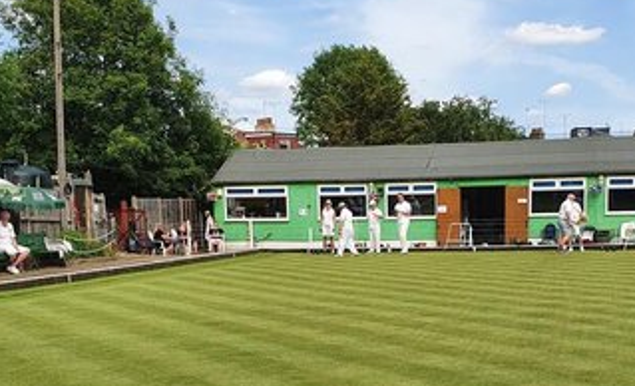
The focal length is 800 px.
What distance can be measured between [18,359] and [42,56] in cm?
4200

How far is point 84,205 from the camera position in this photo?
3141 cm

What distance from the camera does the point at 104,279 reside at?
65.5 feet

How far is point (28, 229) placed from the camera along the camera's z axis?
87.0 ft

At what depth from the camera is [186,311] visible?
501 inches

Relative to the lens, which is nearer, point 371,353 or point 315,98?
point 371,353

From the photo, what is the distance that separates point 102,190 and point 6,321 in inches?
1443

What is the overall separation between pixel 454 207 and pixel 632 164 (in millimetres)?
7331

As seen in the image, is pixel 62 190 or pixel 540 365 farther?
pixel 62 190

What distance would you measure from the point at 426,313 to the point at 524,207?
2241 centimetres

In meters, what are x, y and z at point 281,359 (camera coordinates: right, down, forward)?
(-0.37, 1.75, 8.42)

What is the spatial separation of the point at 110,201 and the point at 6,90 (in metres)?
16.1

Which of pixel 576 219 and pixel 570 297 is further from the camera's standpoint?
pixel 576 219

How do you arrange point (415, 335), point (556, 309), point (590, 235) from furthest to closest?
point (590, 235) → point (556, 309) → point (415, 335)

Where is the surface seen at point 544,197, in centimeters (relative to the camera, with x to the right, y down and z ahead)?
(935, 21, 3273)

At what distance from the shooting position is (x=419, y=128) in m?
67.3

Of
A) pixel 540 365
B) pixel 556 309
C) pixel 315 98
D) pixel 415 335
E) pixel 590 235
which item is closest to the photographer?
pixel 540 365

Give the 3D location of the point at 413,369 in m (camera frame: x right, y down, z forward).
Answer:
(0.93, 1.71, 7.70)

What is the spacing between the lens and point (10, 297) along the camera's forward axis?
52.7 ft

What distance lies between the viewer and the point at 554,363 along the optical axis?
7712 millimetres

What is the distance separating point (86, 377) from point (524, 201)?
27165 millimetres

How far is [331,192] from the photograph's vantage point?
115ft

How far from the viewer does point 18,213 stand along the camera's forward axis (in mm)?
25695
